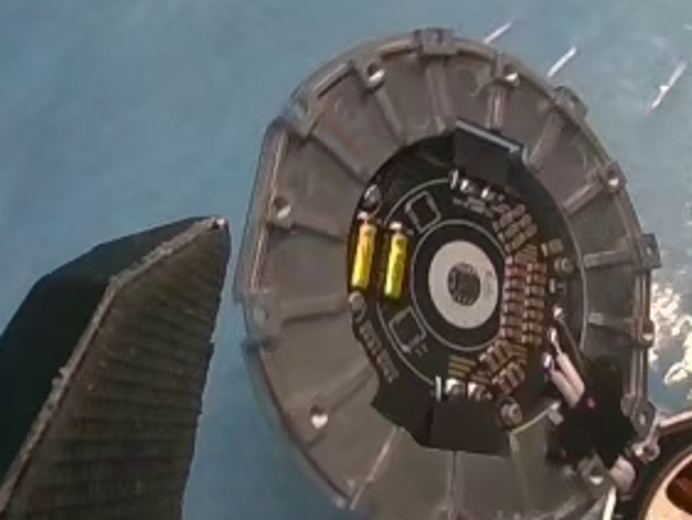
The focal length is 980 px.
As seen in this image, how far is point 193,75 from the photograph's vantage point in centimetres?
29.9

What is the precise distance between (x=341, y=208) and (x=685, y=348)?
0.128 metres

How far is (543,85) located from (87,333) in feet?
0.401

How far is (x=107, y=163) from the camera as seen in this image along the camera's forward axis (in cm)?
27.1

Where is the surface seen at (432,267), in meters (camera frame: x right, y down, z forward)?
(0.015, 0.001, 0.170)

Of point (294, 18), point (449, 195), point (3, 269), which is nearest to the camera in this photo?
point (449, 195)

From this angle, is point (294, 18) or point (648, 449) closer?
point (648, 449)

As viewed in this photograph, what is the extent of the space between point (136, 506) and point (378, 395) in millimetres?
79

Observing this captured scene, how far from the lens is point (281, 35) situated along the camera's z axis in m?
0.317

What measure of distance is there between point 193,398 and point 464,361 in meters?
0.081

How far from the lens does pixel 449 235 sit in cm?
17.2

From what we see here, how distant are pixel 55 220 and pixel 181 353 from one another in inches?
6.83

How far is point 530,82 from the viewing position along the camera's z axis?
176 mm

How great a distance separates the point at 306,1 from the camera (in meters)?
0.331

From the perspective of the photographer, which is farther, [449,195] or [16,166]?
[16,166]

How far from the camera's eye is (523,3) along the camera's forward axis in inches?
13.51

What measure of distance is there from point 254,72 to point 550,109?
0.144 meters

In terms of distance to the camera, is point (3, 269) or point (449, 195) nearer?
point (449, 195)

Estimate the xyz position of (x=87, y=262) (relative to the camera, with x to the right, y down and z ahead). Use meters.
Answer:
(-0.022, 0.000, 0.086)

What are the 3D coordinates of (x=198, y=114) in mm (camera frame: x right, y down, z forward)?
(-43, -43, 287)

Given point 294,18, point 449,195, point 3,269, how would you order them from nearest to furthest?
point 449,195 < point 3,269 < point 294,18

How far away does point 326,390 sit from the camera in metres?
0.151

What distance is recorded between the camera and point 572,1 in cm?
34.8
